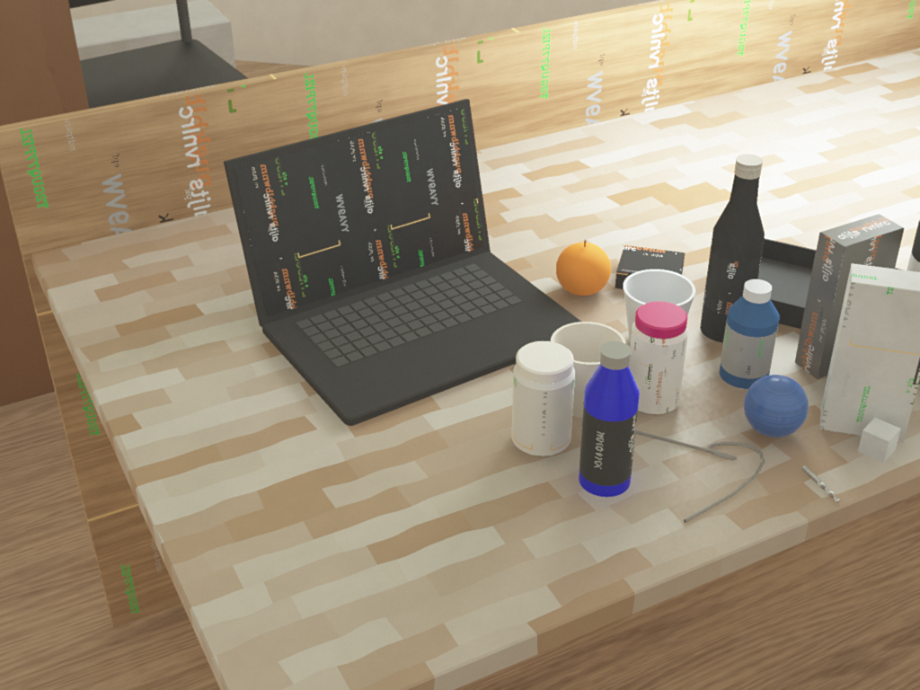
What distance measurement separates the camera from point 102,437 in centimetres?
184.3

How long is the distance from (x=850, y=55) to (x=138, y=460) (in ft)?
5.061

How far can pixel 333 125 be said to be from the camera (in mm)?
1755

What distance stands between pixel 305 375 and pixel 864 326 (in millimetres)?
620

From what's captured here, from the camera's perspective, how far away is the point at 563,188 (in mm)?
1792

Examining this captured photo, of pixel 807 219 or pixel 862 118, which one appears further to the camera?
pixel 862 118

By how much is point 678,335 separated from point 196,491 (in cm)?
53.4

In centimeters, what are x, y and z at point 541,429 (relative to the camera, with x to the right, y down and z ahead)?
(8.5, 8.9, 125.0)

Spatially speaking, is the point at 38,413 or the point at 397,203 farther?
the point at 38,413

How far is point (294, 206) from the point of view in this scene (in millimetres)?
1448

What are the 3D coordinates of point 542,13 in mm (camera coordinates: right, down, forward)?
(269, -1082, 3895)

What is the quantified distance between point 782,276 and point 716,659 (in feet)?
2.434

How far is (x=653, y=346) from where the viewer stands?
1278mm

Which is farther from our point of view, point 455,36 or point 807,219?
point 455,36

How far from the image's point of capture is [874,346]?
4.063 ft

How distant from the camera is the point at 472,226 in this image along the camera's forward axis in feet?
5.216

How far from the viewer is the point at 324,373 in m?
1.384
